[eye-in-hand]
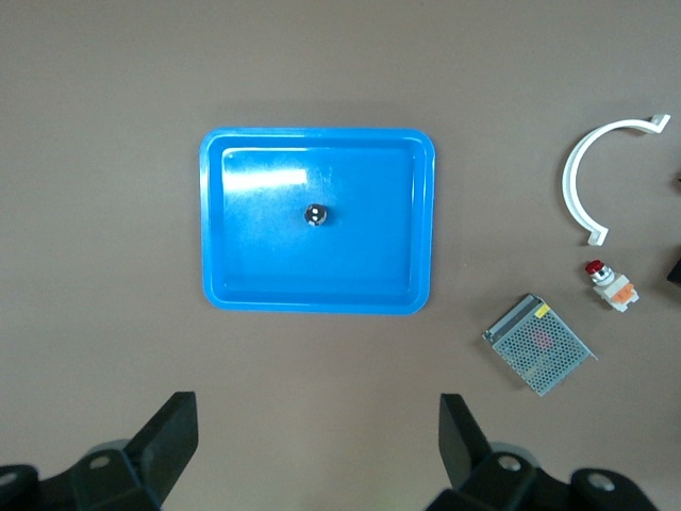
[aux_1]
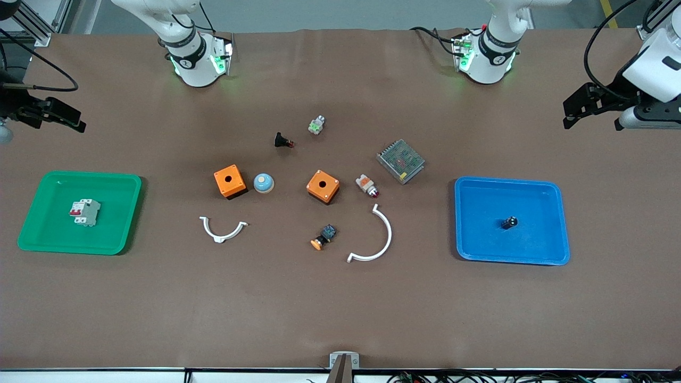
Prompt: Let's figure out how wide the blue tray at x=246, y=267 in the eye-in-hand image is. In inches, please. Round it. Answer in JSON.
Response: {"estimate_in": 13}

